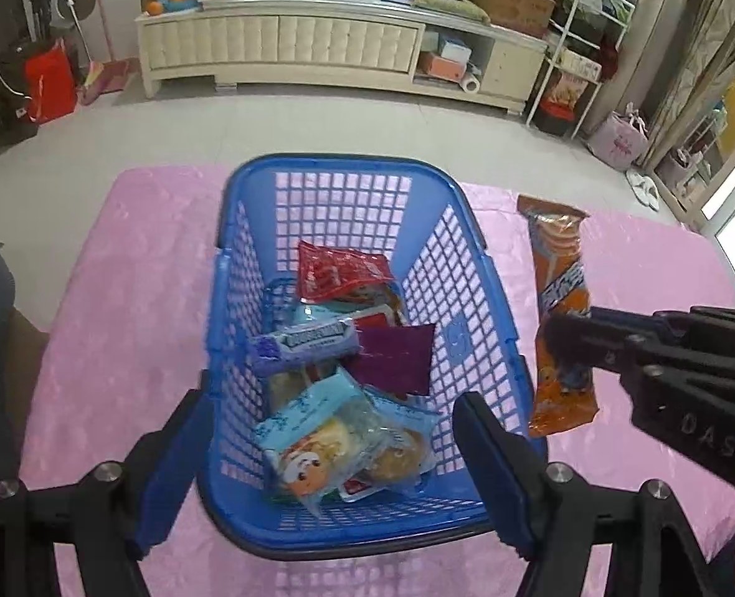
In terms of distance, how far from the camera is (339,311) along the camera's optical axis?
31.0 cm

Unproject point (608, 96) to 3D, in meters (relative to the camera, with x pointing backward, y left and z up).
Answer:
(-1.387, -1.202, 0.957)

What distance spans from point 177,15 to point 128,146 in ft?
1.767

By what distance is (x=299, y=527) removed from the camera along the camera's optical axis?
157mm

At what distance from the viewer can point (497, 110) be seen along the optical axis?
5.199 feet

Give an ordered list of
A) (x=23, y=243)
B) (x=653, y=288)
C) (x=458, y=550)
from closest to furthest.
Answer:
1. (x=458, y=550)
2. (x=653, y=288)
3. (x=23, y=243)

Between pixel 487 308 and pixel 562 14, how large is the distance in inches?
66.61

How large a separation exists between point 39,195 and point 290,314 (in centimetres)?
122.1

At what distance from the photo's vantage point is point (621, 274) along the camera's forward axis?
46.9 cm

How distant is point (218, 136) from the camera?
114.4 centimetres

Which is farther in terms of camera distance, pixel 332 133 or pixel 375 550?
pixel 332 133

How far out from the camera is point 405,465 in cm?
25.8

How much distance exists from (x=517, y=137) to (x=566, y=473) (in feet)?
5.593

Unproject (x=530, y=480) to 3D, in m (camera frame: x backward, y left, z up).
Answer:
(-0.073, -0.037, -0.041)

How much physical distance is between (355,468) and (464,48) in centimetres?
161.4

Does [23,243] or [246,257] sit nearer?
[246,257]

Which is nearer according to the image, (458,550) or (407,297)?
(458,550)

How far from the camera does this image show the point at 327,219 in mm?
320

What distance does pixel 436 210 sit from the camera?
302 mm

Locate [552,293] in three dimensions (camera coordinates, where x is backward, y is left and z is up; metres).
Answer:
(-0.156, -0.083, 0.002)

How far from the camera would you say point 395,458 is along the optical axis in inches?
9.96

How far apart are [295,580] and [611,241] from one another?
0.594 metres

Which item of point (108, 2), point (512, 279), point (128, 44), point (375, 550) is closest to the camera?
point (375, 550)
